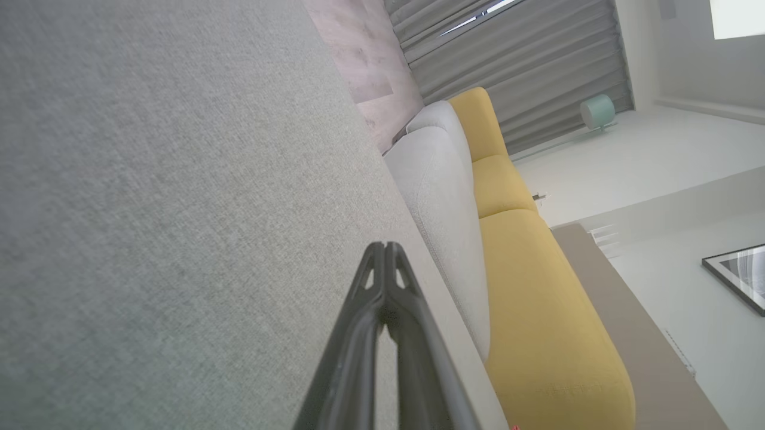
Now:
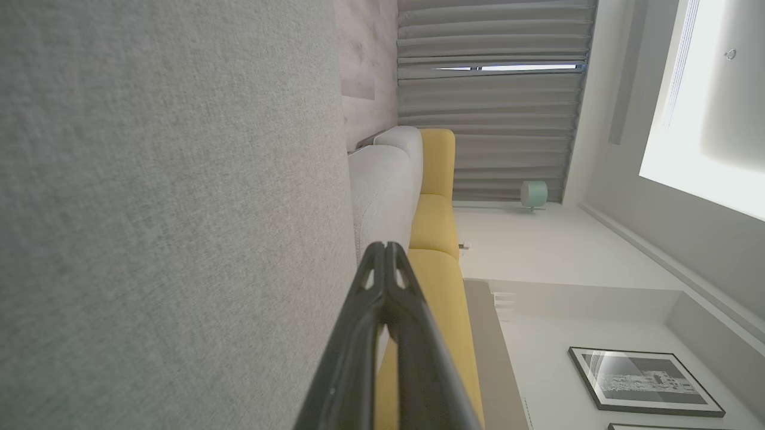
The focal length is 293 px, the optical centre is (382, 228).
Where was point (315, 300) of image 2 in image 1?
hidden
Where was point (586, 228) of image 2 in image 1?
[675, 124]
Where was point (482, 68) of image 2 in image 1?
[487, 11]
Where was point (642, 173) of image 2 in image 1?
[718, 36]
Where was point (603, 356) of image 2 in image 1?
[752, 255]
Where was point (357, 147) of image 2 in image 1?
[393, 142]
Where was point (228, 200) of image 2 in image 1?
[280, 202]
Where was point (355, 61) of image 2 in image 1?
[361, 66]
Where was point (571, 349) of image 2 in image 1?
[705, 260]
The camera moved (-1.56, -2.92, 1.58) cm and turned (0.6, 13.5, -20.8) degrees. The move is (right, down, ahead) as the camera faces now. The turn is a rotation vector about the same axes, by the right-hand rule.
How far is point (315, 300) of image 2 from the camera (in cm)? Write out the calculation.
Match in image 1: hidden, so can't triangulate
Depth by eye ≈ 25.8 cm
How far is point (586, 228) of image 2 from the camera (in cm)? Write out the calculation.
Match in image 1: (675, 124)
Lens distortion: too large to triangulate
Depth by eye ≈ 282.6 cm
